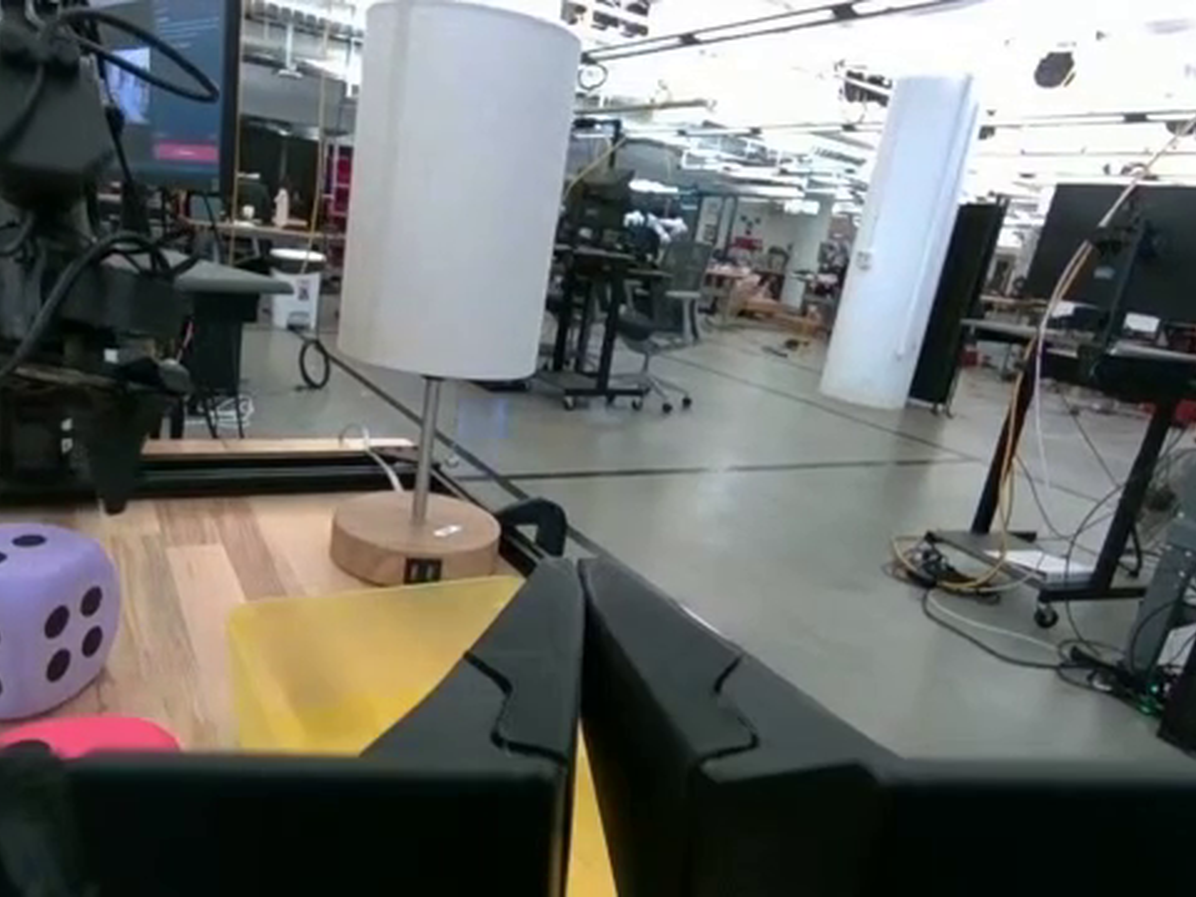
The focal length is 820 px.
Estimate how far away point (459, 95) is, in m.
0.52
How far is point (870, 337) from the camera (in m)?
5.24
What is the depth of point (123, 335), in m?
0.47
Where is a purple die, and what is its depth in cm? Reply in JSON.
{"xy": [8, 599], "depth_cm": 40.0}
